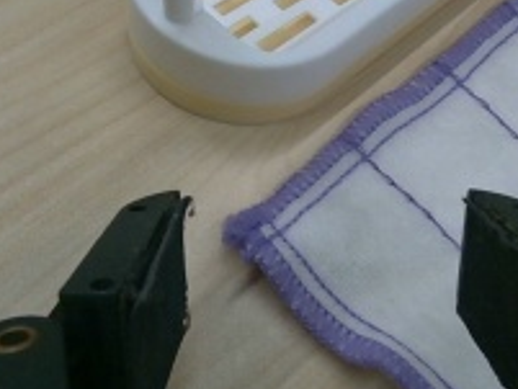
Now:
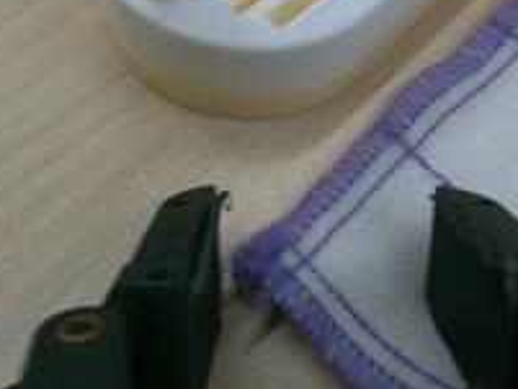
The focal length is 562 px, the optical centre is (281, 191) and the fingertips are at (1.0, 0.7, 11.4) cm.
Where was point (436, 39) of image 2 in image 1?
[391, 73]
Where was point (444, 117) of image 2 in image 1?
[393, 133]
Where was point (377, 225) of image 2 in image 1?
[337, 211]
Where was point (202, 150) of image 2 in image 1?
[199, 145]
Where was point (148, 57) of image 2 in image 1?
[160, 67]
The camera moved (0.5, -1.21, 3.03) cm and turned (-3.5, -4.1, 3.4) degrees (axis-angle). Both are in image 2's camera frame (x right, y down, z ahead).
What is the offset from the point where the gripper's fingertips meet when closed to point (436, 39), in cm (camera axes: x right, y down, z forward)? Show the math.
In image 1: (391, 73)
Lens distortion: small
Without the rotation = (391, 73) rotated by (3.5, 4.1, -3.4) degrees = (427, 27)
Shift in y = 27 − 39 = -12 px
Pixels from centre = 27 − 191 = -164 px
Depth = (focal length × move down − pixels from centre × move ahead) ÷ shift = (562 × (-1.21) − (-164) × 3.03) ÷ (-12) = (-680.02 − (-496.92)) ÷ (-12) = -183.1 ÷ (-12) = 15.3 cm
Right of the camera = (x − centre x) × depth ÷ focal length = (436 − 281) × 15.3 ÷ 562 = 4.2 cm
Down from the camera = (y − centre y) × depth ÷ focal length = (39 − 191) × 15.3 ÷ 562 = -4.1 cm
From the fingertips = (right, down, depth) − fingertips = (4.2, -4.1, 15.3) − (1.0, 0.7, 11.4) = (3.2, -4.8, 3.9) cm
If I closed now, would that point be between the fingertips? no
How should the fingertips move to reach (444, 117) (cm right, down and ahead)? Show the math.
In image 1: (393, 133)
Lens distortion: small
Without the rotation = (393, 133) rotated by (3.5, 4.1, -3.4) degrees = (432, 89)
Shift in y = 89 − 117 = -28 px
Pixels from centre = 89 − 191 = -102 px
Depth = (focal length × move down − pixels from centre × move ahead) ÷ shift = (562 × (-1.21) − (-102) × 3.03) ÷ (-28) = (-680.02 − (-309.06)) ÷ (-28) = -370.96 ÷ (-28) = 13.2 cm
Right of the camera = (x − centre x) × depth ÷ focal length = (444 − 281) × 13.2 ÷ 562 = 3.8 cm
Down from the camera = (y − centre y) × depth ÷ focal length = (117 − 191) × 13.2 ÷ 562 = -1.7 cm
From the fingertips = (right, down, depth) − fingertips = (3.8, -1.7, 13.2) − (1.0, 0.7, 11.4) = (2.8, -2.4, 1.8) cm
If I closed now, would that point be between the fingertips? no
